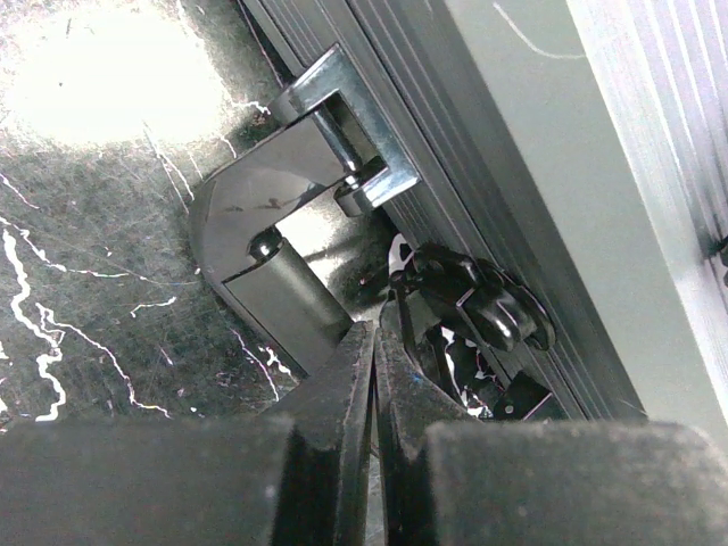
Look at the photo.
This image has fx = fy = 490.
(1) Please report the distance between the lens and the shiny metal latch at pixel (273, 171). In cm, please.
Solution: The camera is 12 centimetres from the shiny metal latch at pixel (273, 171).
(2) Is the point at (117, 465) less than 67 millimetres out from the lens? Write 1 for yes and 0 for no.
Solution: 1
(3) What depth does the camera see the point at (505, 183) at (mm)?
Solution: The camera is 92 millimetres from the point at (505, 183).
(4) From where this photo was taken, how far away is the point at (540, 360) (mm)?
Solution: Somewhere near 144 millimetres.
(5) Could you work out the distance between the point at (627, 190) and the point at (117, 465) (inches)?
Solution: Roughly 3 inches.
